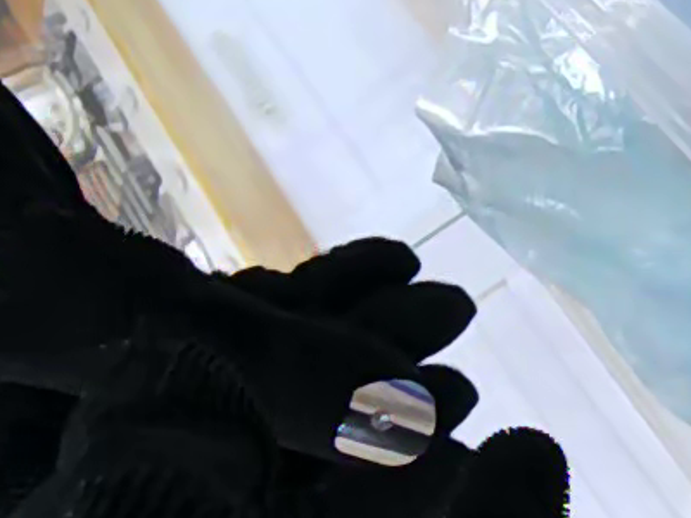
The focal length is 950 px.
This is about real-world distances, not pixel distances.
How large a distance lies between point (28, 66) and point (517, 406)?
402 mm

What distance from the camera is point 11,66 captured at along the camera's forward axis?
0.70 meters

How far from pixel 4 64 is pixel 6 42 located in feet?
0.06

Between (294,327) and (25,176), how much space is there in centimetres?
4.7

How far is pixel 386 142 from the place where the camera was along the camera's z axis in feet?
1.96

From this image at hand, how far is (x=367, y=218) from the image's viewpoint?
0.58 metres

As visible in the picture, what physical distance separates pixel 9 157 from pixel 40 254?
21 millimetres

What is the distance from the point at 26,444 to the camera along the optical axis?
17.3 cm

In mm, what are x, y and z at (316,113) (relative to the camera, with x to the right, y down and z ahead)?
(-13, -90, 628)

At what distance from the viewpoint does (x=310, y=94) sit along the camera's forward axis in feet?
2.09

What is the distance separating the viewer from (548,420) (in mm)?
473

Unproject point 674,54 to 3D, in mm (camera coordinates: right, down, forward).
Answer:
(47, -30, 133)

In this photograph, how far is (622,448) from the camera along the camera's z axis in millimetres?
449

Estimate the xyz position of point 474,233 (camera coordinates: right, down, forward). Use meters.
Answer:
(0.074, -0.014, 0.541)

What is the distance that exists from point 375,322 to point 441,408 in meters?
0.06

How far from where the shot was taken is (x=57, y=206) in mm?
166

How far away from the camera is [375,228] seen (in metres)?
0.57

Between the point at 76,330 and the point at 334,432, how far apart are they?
0.135ft
